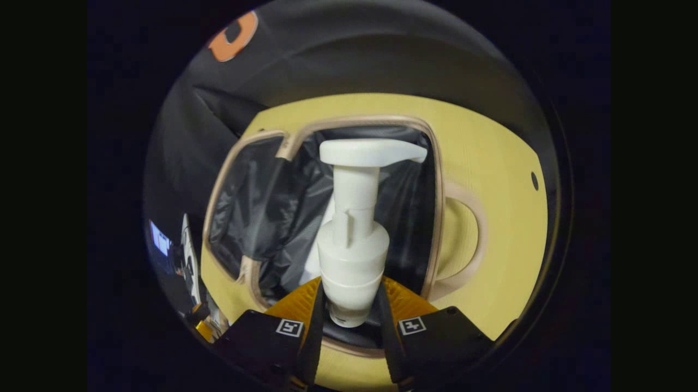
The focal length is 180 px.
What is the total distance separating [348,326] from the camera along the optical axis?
136 millimetres

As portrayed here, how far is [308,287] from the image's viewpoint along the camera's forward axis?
120 mm

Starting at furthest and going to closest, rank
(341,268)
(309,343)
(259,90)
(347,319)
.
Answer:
(259,90)
(347,319)
(341,268)
(309,343)

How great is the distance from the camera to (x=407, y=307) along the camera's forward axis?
8.7 cm

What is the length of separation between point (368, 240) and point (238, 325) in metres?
0.087

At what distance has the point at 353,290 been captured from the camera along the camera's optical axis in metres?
0.096

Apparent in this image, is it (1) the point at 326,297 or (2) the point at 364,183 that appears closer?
(2) the point at 364,183

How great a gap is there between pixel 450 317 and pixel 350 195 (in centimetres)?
8.8

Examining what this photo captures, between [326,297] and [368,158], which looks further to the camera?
[326,297]

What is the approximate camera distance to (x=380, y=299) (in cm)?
10.3

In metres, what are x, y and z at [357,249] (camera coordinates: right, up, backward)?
(0.006, -0.021, -0.087)

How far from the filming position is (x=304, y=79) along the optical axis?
375 millimetres

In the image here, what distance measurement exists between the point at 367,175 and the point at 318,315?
0.294ft

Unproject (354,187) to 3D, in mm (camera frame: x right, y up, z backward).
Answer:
(4, 12, -77)

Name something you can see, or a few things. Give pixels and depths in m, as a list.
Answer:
- bottle (353, 256): 0.085 m

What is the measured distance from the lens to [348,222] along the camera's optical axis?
83 millimetres

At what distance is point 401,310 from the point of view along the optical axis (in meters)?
0.085

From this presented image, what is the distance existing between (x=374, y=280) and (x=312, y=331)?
0.050m
